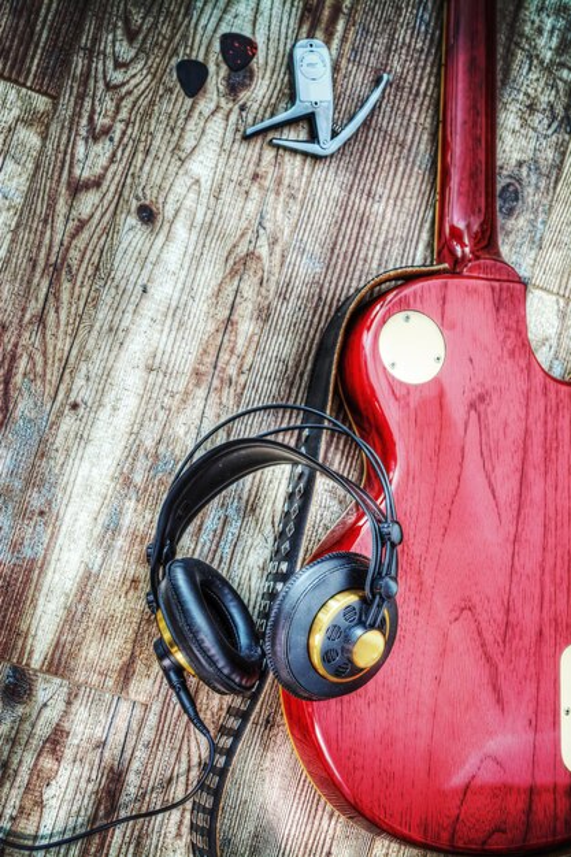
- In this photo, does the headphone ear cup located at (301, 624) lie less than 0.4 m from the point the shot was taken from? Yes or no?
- No.
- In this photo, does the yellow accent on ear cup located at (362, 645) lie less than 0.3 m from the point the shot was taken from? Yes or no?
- No.
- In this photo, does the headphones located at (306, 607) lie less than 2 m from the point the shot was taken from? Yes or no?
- Yes.
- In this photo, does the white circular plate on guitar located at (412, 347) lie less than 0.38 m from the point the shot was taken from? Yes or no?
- No.
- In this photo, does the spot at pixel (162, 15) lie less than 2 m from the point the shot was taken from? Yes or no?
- Yes.
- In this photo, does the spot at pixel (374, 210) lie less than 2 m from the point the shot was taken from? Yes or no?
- Yes.
